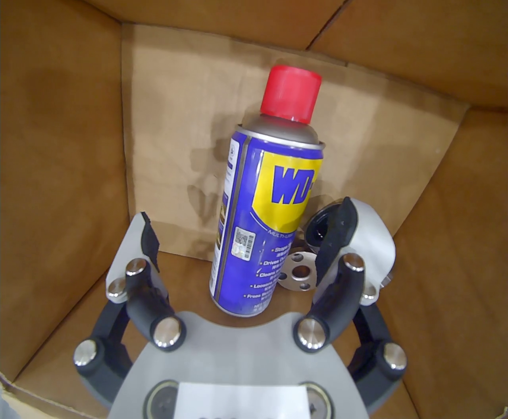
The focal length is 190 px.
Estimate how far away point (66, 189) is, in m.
0.123
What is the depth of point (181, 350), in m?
0.054
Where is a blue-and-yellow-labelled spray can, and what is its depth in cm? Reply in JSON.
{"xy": [276, 152], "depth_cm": 10.4}
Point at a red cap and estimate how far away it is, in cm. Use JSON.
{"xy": [291, 91], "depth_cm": 10.5}
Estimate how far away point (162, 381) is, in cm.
4.8
